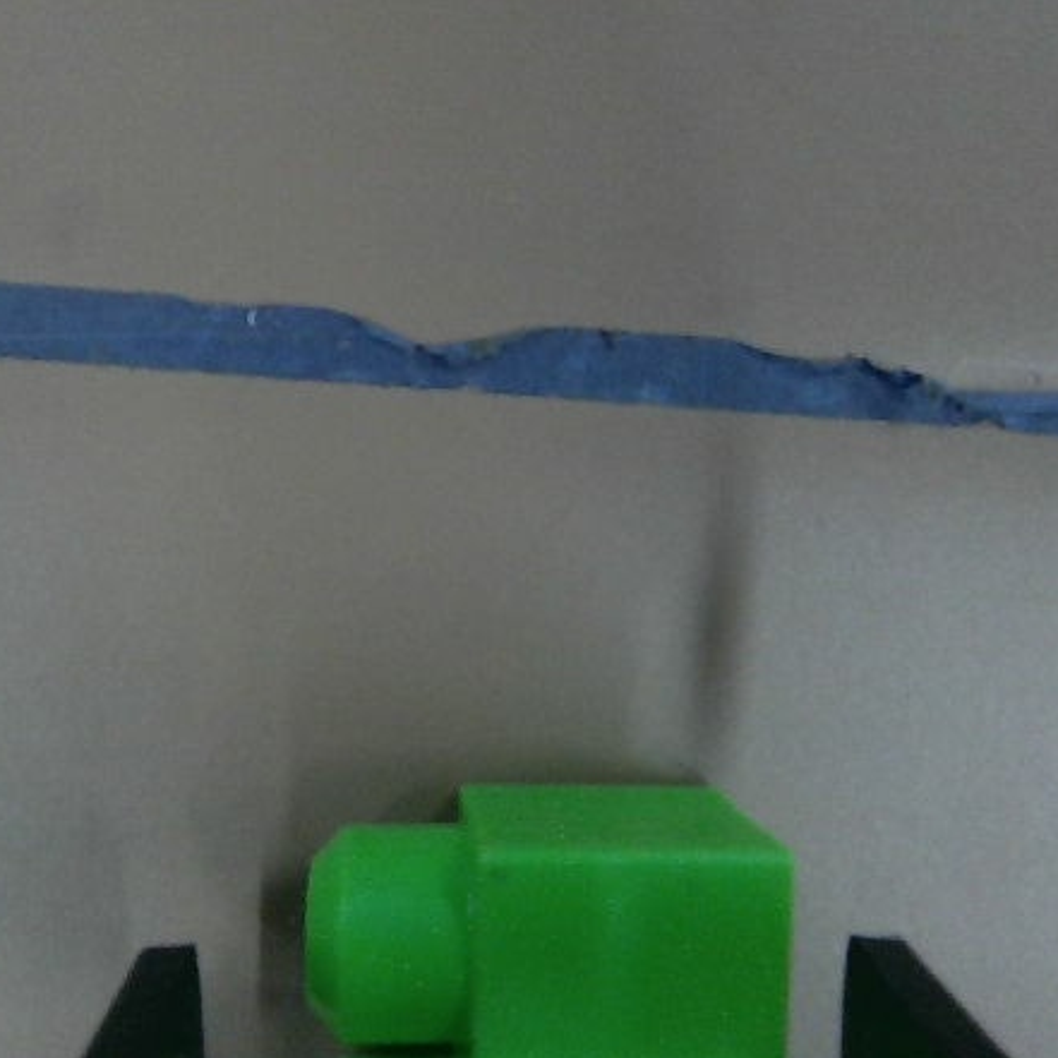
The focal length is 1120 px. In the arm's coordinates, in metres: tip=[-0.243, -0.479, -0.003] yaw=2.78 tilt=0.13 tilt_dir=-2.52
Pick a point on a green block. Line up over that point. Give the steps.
Green block: pixel (576, 948)
Where the gripper would land: (516, 972)
Gap right in the picture ~ 0.003 m
Gap up in the picture ~ 0.015 m
Picture right, in the arm's axes = (cos(yaw), sin(yaw)) = (cos(2.78), sin(2.78)) = (-0.935, 0.354)
Picture up, in the arm's axes = (-sin(yaw), cos(yaw)) = (-0.354, -0.935)
Move = gap right * picture right + gap up * picture up = 0.003 * (-0.935, 0.354) + 0.015 * (-0.354, -0.935) = (-0.008, -0.013) m
Target = tip + move = (-0.243, -0.479) + (-0.008, -0.013) = (-0.251, -0.492) m
Distance to move = sqrt((-0.008)**2 + (-0.013)**2) = 0.015 m
Lined up before the move (within 0.02 m)? 0.015 < 0.02, so yes
